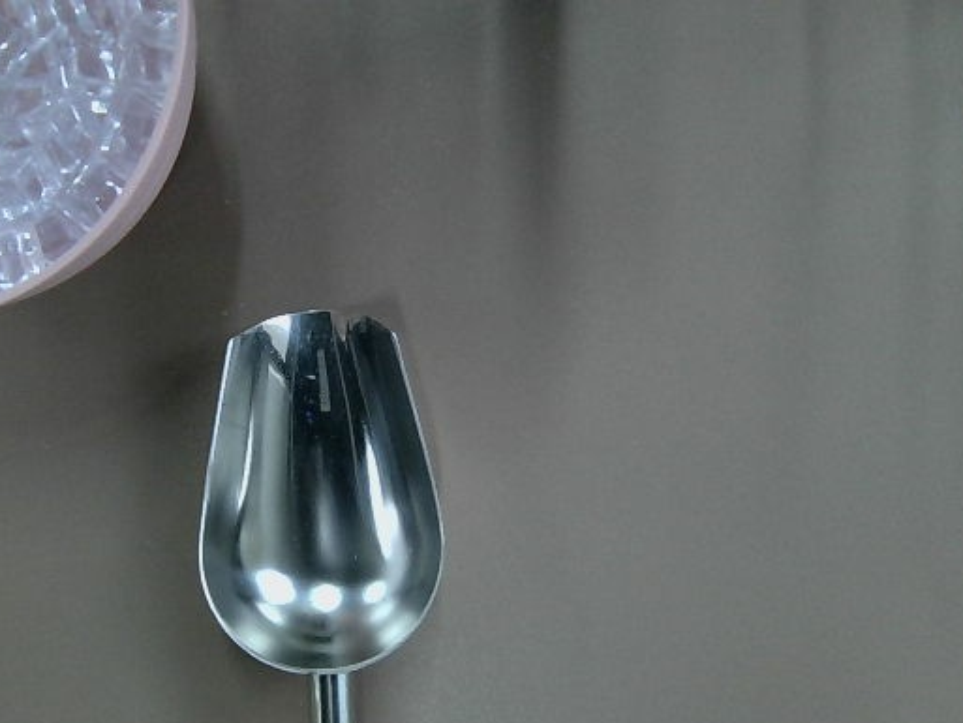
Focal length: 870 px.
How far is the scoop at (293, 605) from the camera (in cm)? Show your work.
Physical size ≈ 8.6 cm
Endpoints: (209, 605), (428, 605)
Apparent size = 428 - 209 = 219 px
Distance = focal length * physical size / apparent size = 870 * 8.6 / 219 = 34.2 cm
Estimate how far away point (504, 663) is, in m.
0.385
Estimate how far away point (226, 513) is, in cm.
34.7
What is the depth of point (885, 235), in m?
0.361
